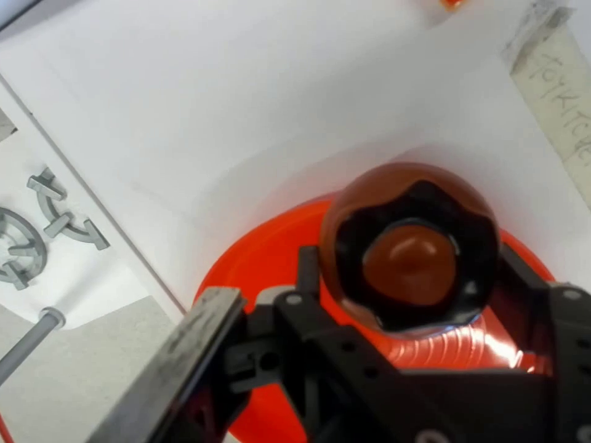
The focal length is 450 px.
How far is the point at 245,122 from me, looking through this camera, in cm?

That's 19.7cm.

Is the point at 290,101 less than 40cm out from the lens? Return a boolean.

True

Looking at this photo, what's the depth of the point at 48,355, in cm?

I'd estimate 147.2cm.

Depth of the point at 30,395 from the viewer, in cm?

Depth: 156.7cm.

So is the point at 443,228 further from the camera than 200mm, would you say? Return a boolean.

False

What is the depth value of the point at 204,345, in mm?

It's roughly 102mm from the lens.

